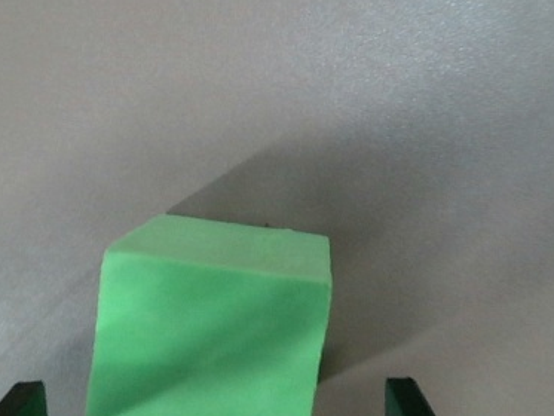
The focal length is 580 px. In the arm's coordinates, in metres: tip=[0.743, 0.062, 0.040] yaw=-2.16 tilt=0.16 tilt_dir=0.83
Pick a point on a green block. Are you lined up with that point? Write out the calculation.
Green block: pixel (207, 355)
Going straight down, the gripper lands at: (218, 387)
Offset right in the image ≈ 0.000 m
Offset up in the image ≈ 0.014 m
Image right, in the arm's axes = (cos(yaw), sin(yaw)) = (cos(-2.16), sin(-2.16)) = (-0.556, -0.831)
Image up, in the arm's axes = (-sin(yaw), cos(yaw)) = (0.831, -0.556)
Move = offset right × image right + offset up × image up = 0.000 × (-0.556, -0.831) + 0.014 × (0.831, -0.556) = (0.012, -0.008) m
Target = tip + move = (0.743, 0.062) + (0.012, -0.008) = (0.755, 0.054) m
Distance to move = √(0.012² + (-0.008)²) = 0.014 m
Lined up (within 0.02 m)? 0.014 < 0.02, so yes
